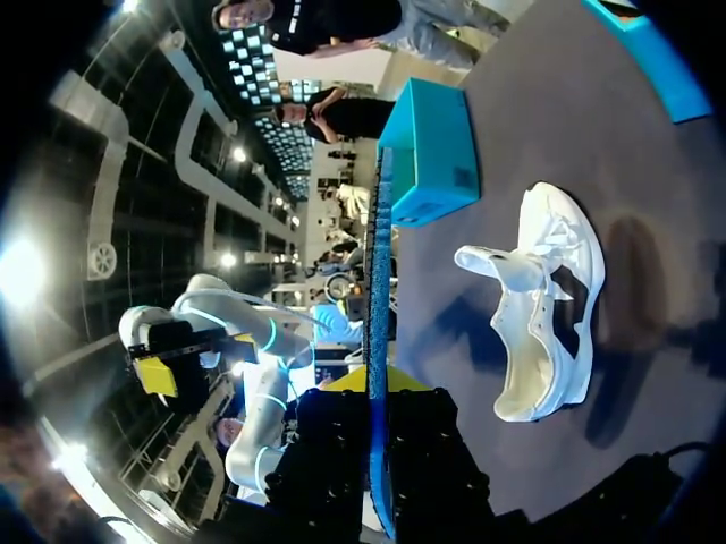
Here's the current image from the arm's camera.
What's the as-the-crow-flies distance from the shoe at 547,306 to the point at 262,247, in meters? 7.54 m
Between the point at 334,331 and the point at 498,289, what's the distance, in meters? 3.08 m
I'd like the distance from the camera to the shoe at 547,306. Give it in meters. 0.19 m
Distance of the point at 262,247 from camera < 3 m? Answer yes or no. no
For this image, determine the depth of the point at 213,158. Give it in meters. 4.50 m
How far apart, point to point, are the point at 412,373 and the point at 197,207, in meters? 5.97 m
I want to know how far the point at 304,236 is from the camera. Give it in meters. 6.64 m
